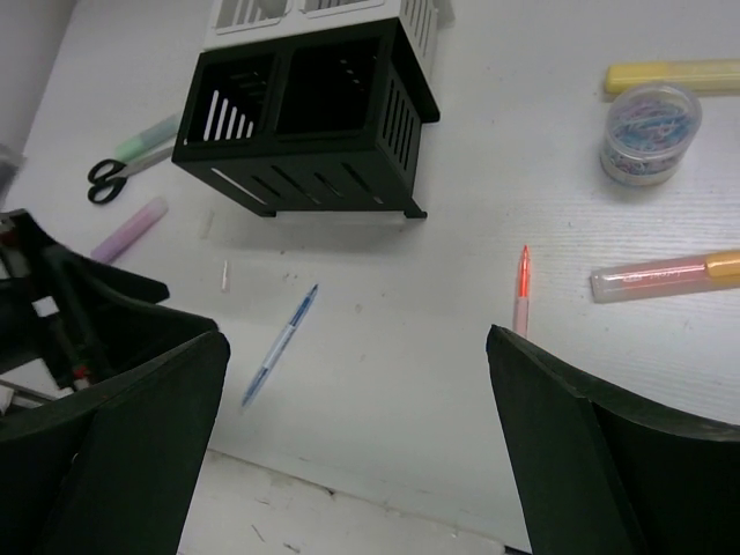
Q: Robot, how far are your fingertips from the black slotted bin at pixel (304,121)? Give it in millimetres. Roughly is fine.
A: 279 mm.
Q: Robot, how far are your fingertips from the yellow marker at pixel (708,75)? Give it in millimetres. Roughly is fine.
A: 373 mm.
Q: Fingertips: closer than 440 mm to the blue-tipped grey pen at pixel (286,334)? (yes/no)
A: Yes.
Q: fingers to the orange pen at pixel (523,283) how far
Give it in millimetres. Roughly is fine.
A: 257 mm.
